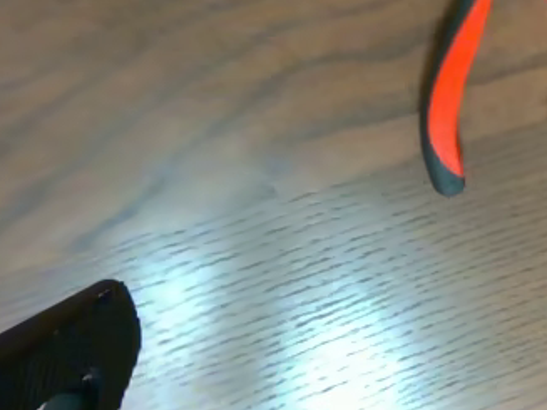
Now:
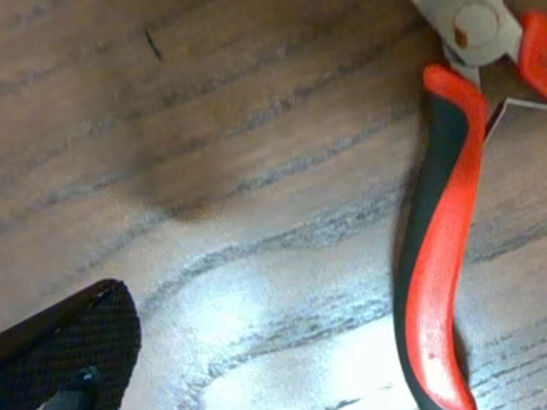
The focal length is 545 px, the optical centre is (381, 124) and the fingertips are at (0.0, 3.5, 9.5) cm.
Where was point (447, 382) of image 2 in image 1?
[452, 154]
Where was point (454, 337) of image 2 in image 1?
[457, 127]
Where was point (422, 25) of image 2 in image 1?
out of view
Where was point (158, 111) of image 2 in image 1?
out of view
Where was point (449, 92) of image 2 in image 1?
out of view
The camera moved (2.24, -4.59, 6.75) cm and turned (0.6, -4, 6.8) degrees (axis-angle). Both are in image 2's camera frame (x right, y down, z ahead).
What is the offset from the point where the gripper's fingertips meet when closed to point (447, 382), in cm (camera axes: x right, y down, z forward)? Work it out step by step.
Same point in image 1: (452, 154)
Lens distortion: small
With the camera's turn undone = (452, 154) rotated by (-0.6, 4, -6.8) degrees = (495, 149)
Parallax in y = 149 − 382 = -233 px
Pixels from centre = 149 − 124 = 25 px
Depth = (focal length × move down − pixels from centre × move ahead) ÷ parallax = (545 × (-4.59) − 25 × 6.75) ÷ (-233) = (-2501.55 − 168.75) ÷ (-233) = -2670.3 ÷ (-233) = 11.5 cm
Right of the camera = (x − centre x) × depth ÷ focal length = (447 − 381) × 11.5 ÷ 545 = 1.4 cm
Down from the camera = (y − centre y) × depth ÷ focal length = (382 − 124) × 11.5 ÷ 545 = 5.4 cm
From the fingertips = (right, down, depth) − fingertips = (1.4, 5.4, 11.5) − (0.0, 3.5, 9.5) = (1.4, 1.9, 2.0) cm
Is that point where the fingertips would close? no
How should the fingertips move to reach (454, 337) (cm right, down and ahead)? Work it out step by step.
Same point in image 1: (457, 127)
Lens distortion: small
With the camera's turn undone = (457, 127) rotated by (-0.6, 4, -6.8) degrees = (496, 121)
Parallax in y = 121 − 337 = -216 px
Pixels from centre = 121 − 124 = -3 px
Depth = (focal length × move down − pixels from centre × move ahead) ÷ parallax = (545 × (-4.59) − (-3) × 6.75) ÷ (-216) = (-2501.55 − (-20.25)) ÷ (-216) = -2481.3 ÷ (-216) = 11.5 cm
Right of the camera = (x − centre x) × depth ÷ focal length = (454 − 381) × 11.5 ÷ 545 = 1.5 cm
Down from the camera = (y − centre y) × depth ÷ focal length = (337 − 124) × 11.5 ÷ 545 = 4.5 cm
From the fingertips = (right, down, depth) − fingertips = (1.5, 4.5, 11.5) − (0.0, 3.5, 9.5) = (1.5, 1.0, 2.0) cm
Is that point where the fingertips would close? maybe
